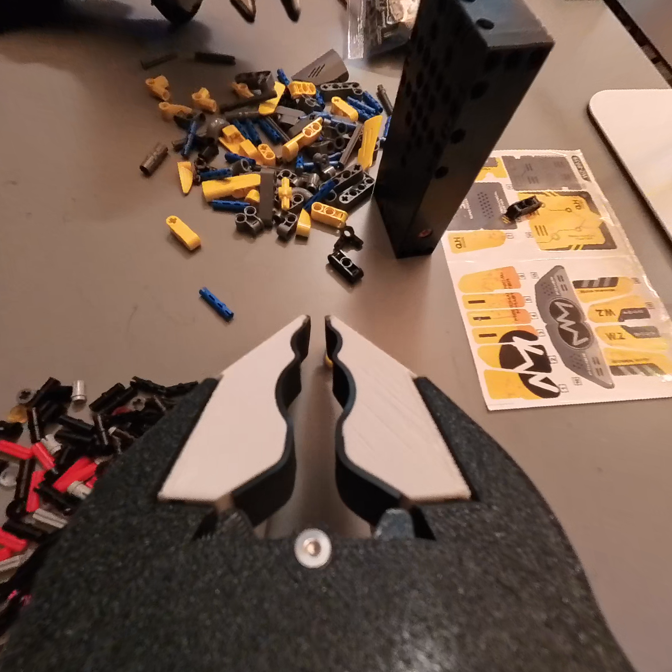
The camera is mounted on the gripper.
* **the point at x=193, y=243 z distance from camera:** 0.182 m
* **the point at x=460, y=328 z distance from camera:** 0.184 m
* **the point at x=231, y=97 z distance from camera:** 0.246 m
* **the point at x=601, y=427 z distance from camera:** 0.168 m
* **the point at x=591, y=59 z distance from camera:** 0.314 m
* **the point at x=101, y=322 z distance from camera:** 0.162 m
